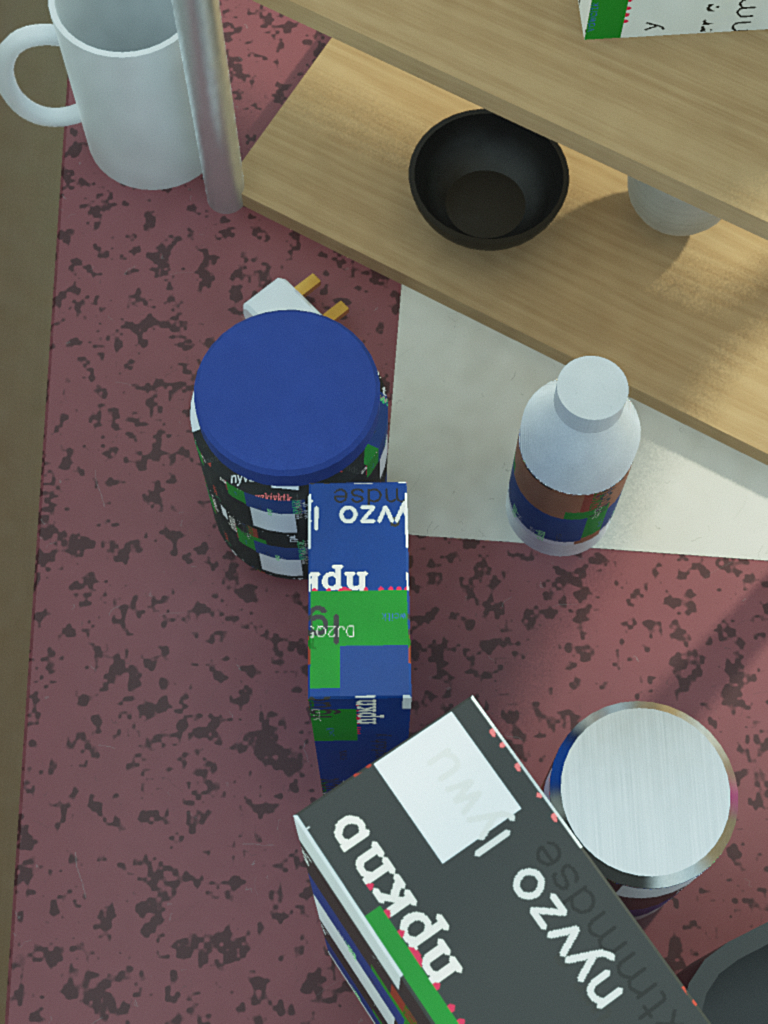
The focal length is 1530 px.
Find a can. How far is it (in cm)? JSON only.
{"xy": [645, 798], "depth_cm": 59.7}
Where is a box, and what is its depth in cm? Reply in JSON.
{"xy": [358, 624], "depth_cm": 55.4}
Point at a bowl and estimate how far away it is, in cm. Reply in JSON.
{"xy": [487, 180], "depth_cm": 81.7}
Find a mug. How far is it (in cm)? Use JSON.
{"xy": [116, 87], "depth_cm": 75.2}
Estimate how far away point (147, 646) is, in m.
0.734
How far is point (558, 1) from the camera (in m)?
0.651
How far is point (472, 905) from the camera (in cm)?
38.7
